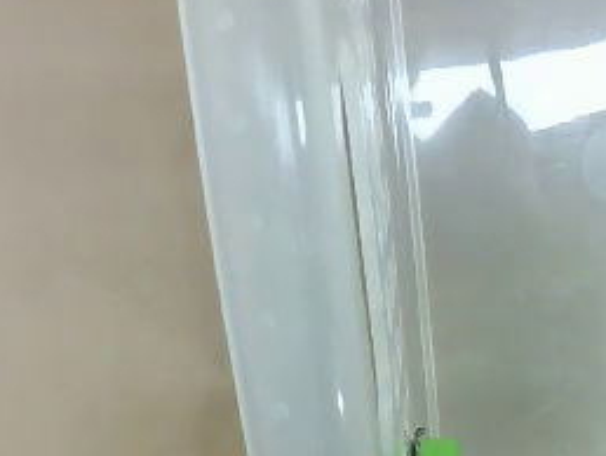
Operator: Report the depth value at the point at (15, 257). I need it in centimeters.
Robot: 18.1 cm
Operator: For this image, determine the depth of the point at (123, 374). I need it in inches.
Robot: 7.3 in
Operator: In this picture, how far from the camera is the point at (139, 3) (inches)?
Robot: 6.4 in
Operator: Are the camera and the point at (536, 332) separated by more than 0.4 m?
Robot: no
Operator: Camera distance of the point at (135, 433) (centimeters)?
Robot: 18.9 cm
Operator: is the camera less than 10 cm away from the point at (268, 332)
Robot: yes
